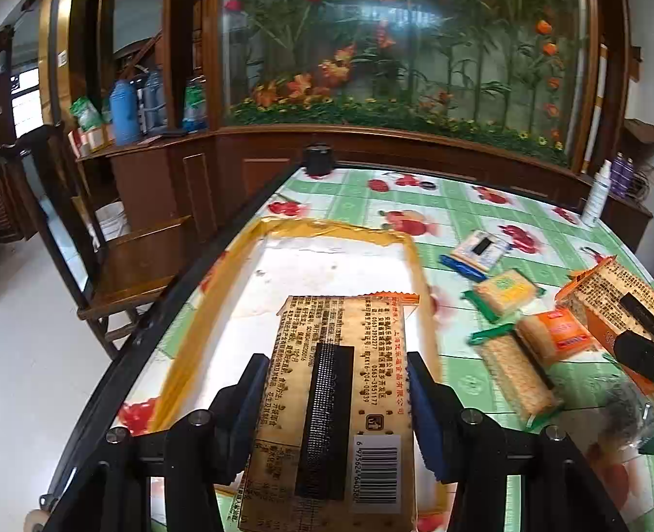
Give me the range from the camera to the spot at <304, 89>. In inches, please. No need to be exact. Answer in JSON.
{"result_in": 45}
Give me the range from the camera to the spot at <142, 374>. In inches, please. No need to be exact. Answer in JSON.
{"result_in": 8}
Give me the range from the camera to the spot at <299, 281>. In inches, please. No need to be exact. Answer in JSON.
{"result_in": 13}
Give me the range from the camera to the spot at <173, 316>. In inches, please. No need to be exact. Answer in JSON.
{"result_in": 10}
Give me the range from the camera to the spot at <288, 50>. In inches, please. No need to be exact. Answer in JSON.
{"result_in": 42}
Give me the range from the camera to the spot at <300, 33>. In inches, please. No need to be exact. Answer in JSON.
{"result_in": 40}
